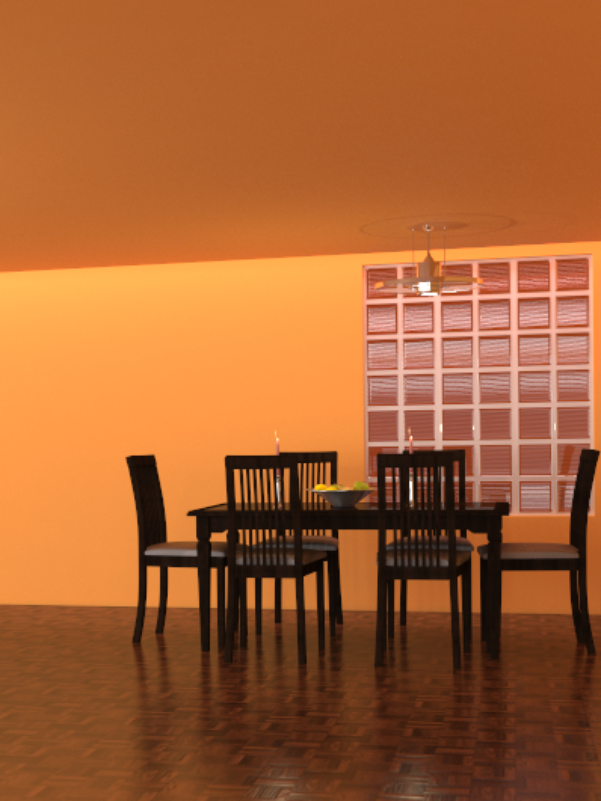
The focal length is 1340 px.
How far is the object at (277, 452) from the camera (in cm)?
558.3
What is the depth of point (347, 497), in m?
5.56
